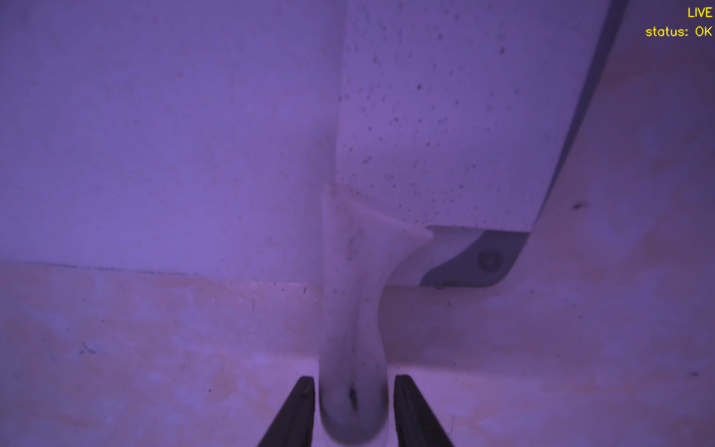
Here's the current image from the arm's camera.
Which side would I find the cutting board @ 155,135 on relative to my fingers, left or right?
left
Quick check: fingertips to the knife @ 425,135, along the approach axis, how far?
0.012 m
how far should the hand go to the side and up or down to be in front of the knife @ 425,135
right 0.019 m, up 0.079 m
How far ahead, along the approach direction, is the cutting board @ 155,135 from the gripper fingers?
0.019 m
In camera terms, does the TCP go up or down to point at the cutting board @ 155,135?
up
